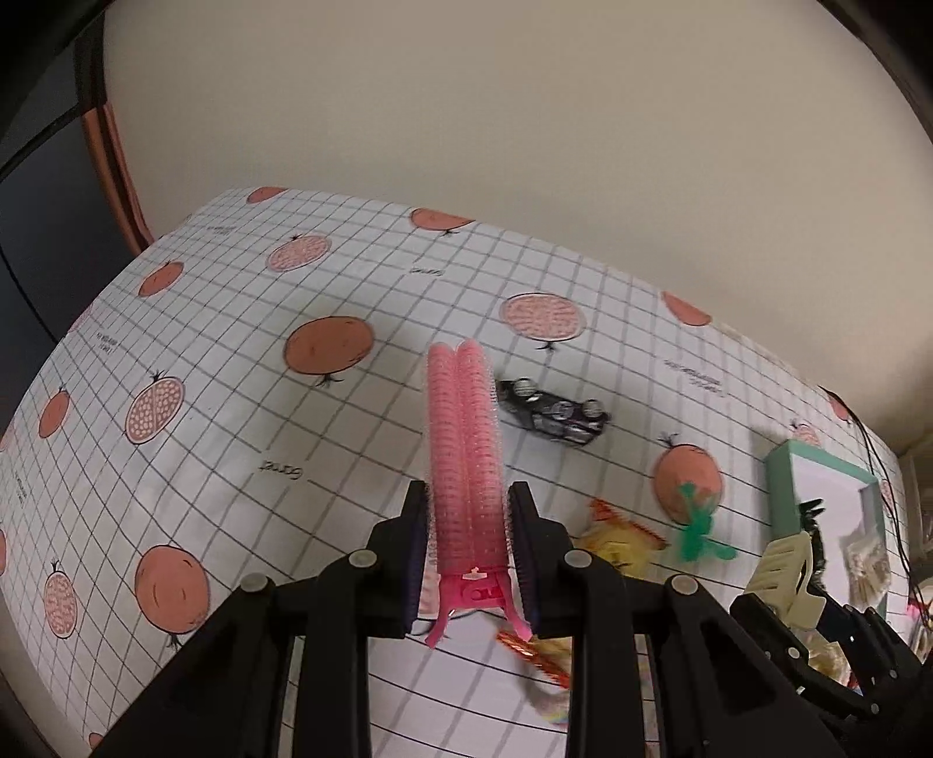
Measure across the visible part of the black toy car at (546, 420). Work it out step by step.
Real span ≈ 2.5 cm
Endpoints: (542, 434), (555, 395)
Apparent span = √((555 - 542)² + (434 - 395)²) = 41 px
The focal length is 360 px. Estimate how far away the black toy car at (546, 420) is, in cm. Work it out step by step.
Depth = focal length · real span / apparent span = 360 · 2.5 / 41 = 22.0 cm
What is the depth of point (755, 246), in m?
0.279
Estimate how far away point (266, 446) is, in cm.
21.0
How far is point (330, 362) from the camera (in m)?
0.250
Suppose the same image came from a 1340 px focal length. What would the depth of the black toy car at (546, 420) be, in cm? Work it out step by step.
Depth = focal length · real span / apparent span = 1340 · 2.5 / 41 = 81.7 cm
